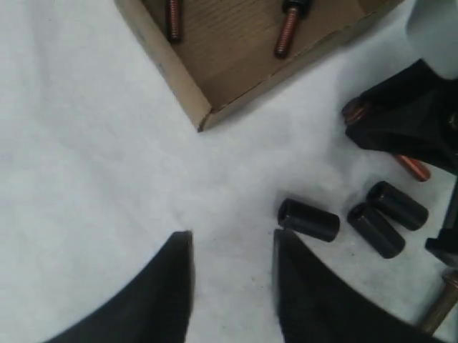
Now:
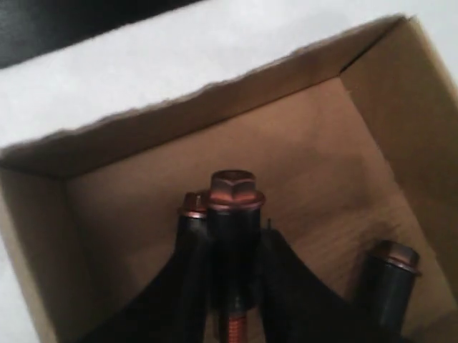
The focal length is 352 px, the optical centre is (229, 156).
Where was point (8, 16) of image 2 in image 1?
out of view
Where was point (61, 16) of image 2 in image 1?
out of view
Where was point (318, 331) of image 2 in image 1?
on the gripper
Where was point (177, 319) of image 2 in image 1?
on the gripper
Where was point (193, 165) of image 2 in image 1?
out of view
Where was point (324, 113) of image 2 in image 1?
out of view
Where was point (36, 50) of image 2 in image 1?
out of view
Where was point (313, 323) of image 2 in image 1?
on the gripper
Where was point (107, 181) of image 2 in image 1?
out of view
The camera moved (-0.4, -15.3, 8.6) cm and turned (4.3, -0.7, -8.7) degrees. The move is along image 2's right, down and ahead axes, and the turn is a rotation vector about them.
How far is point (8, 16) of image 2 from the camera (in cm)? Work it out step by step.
Same point in image 1: out of view, so can't triangulate
Depth by eye: about 15.1 cm
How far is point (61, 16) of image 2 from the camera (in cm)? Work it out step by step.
Same point in image 1: out of view, so can't triangulate
Depth by eye: about 15.5 cm
